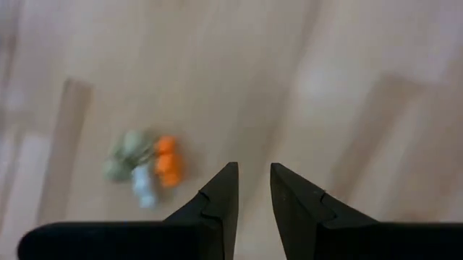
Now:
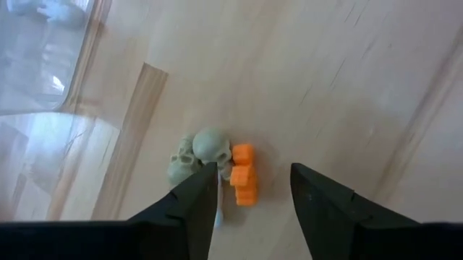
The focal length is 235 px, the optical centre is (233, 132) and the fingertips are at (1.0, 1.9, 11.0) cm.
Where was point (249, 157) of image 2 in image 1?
[170, 148]
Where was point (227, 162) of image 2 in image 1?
[151, 156]
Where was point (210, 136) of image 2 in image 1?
[136, 137]
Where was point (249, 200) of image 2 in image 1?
[173, 181]
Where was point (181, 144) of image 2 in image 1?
[113, 145]
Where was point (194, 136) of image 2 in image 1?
[124, 138]
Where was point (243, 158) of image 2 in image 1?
[164, 150]
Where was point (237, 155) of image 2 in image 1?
[160, 148]
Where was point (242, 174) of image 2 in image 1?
[164, 162]
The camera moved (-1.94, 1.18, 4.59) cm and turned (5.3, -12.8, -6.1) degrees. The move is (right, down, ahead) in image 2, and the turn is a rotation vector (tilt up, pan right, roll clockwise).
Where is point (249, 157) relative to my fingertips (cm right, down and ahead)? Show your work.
In image 1: (170, 148)
Lens distortion: small
Corrected for the turn = (170, 148) rotated by (-5.3, 12.8, 6.1) degrees = (221, 165)
Shift in x = 221 − 249 = -28 px
Pixels from centre = 221 − 233 = -12 px
Depth = (focal length × move right − pixels from centre × move ahead) / shift = (235 × (-1.94) − (-12) × 4.59) / (-28) = (-455.9 − (-55.08)) / (-28) = -400.82 / (-28) = 14.3 cm
Right of the camera = (x − centre x) × depth / focal length = (249 − 233) × 14.3 / 235 = 1.0 cm
Down from the camera = (y − centre y) × depth / focal length = (157 − 132) × 14.3 / 235 = 1.5 cm
From the fingertips = (right, down, depth) − fingertips = (1.0, 1.5, 14.3) − (1.0, 1.9, 11.0) = (0.0, -0.4, 3.3) cm
Between the fingers? no
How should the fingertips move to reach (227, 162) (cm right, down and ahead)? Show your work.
In image 1: (151, 156)
Lens distortion: small
Corrected for the turn = (151, 156) rotated by (-5.3, 12.8, 6.1) degrees = (203, 171)
Shift in x = 203 − 227 = -24 px
Pixels from centre = 203 − 233 = -30 px
Depth = (focal length × move right − pixels from centre × move ahead) / shift = (235 × (-1.94) − (-30) × 4.59) / (-24) = (-455.9 − (-137.7)) / (-24) = -318.2 / (-24) = 13.3 cm
Right of the camera = (x − centre x) × depth / focal length = (227 − 233) × 13.3 / 235 = -0.3 cm
Down from the camera = (y − centre y) × depth / focal length = (162 − 132) × 13.3 / 235 = 1.7 cm
From the fingertips = (right, down, depth) − fingertips = (-0.3, 1.7, 13.3) − (1.0, 1.9, 11.0) = (-1.3, -0.2, 2.3) cm
Between the fingers? no
